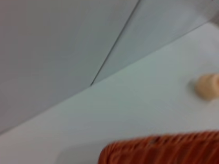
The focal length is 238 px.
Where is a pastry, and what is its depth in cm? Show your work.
Pixel: (207, 86)
Opposite edges: (207, 74), (207, 100)
Apparent span = 100 - 74 = 26 px
True span ≈ 5.6 cm
Depth = focal length · true span / apparent span = 238 · 5.6 / 26 = 51.3 cm
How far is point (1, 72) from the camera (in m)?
0.239
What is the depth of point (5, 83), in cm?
25.8
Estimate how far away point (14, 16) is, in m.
0.197
